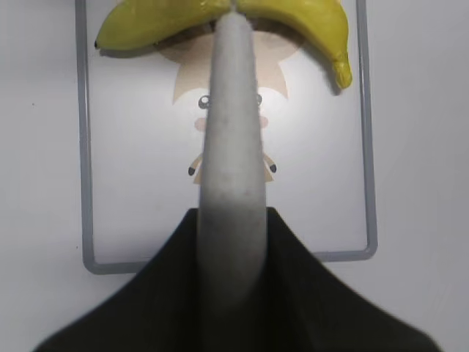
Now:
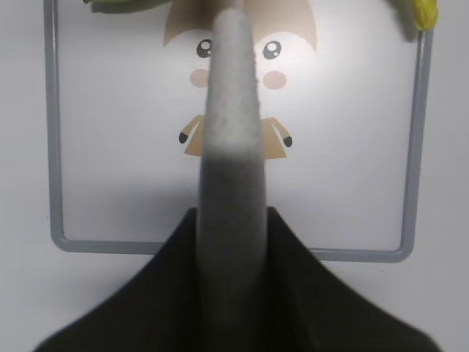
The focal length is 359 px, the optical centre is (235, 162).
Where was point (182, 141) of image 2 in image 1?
[190, 174]
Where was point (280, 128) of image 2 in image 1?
[266, 159]
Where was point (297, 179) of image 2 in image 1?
[283, 197]
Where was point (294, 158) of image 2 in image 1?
[279, 182]
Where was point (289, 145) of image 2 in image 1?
[274, 171]
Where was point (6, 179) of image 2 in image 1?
[43, 217]
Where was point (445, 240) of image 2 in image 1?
[400, 237]
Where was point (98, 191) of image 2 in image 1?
[123, 220]
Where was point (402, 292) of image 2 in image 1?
[373, 282]
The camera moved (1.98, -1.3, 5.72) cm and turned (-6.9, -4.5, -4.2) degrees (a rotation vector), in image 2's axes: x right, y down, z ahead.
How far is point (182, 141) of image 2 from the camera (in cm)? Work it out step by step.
Same point in image 1: (190, 174)
Lens distortion: small
With the camera's turn undone = (190, 174) rotated by (6.9, 4.5, 4.2) degrees = (219, 128)
Parallax in x = 219 - 182 = 37 px
Pixels from centre = 219 - 235 = -16 px
Depth = (focal length · move right - pixels from centre · move ahead) / parallax = (359 · 1.98 - (-16) · 5.72) / 37 = (710.82 - (-91.52)) / 37 = 802.34 / 37 = 21.7 cm
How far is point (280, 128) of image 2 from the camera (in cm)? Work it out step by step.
Same point in image 1: (266, 159)
Lens distortion: small
With the camera's turn undone = (266, 159) rotated by (6.9, 4.5, 4.2) degrees = (297, 119)
Parallax in x = 297 - 280 = 17 px
Pixels from centre = 297 - 235 = 62 px
Depth = (focal length · move right - pixels from centre · move ahead) / parallax = (359 · 1.98 - 62 · 5.72) / 17 = (710.82 - 354.64) / 17 = 356.18 / 17 = 21.0 cm
